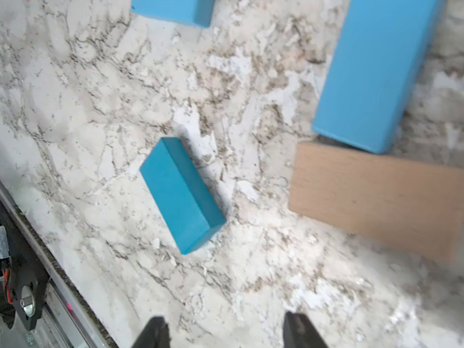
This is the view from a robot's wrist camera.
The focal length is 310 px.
Measure how far the tan bare-wood rectangular block at (398, 200) is from the gripper's fingertips. -> 2.9 inches
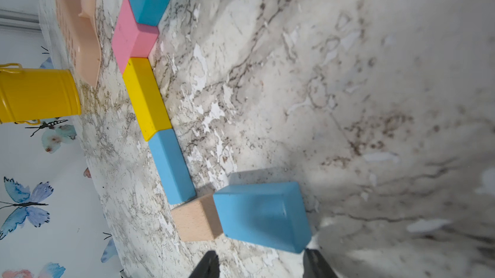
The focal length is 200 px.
Measure how far the tan block at (195, 217) is from the gripper's fingertips. -> 2.8 inches
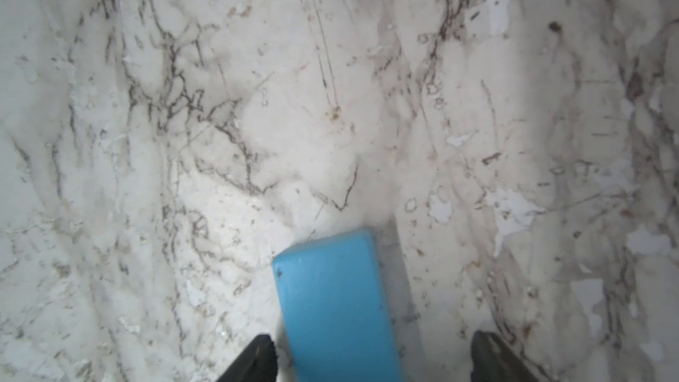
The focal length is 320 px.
Measure how far the light blue block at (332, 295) is from the gripper's fingertips. -> 0.9 inches
